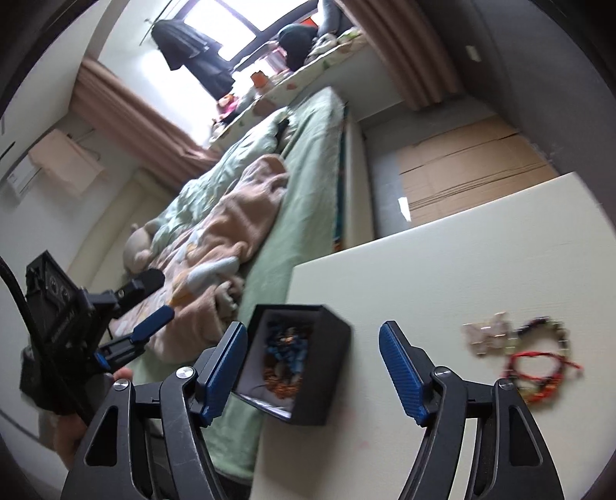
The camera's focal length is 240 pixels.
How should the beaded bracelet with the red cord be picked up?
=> It should be grasped gently and lifted slowly so that the cord is not strained and the beads are not damaged.
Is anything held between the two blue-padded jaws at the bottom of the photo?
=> No, the jaws are open and nothing is held between them.
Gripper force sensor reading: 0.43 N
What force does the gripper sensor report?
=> The gripper sensor reports a force of 0.43 N.
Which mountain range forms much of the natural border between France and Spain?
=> The Pyrenees form much of the natural border between France and Spain.
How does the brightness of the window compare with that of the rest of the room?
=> The window is very bright and appears overexposed, whereas the rest of the room is noticeably dimmer.
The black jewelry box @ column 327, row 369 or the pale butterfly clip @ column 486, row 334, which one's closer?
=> pale butterfly clip
